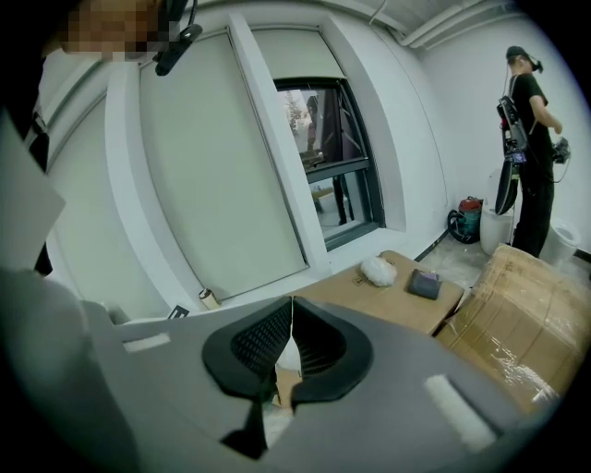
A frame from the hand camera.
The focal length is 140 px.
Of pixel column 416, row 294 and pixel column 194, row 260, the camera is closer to pixel column 416, row 294.
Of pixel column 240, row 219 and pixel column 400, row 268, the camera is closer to pixel column 400, row 268.
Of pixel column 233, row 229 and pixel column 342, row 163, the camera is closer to pixel column 233, row 229.
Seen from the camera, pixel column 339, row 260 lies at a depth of 100.1cm.
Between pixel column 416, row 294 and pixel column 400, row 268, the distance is 17.5cm.
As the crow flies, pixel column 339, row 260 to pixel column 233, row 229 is 78.0cm.
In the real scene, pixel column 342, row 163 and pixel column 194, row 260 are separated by 132.1cm, point to point.
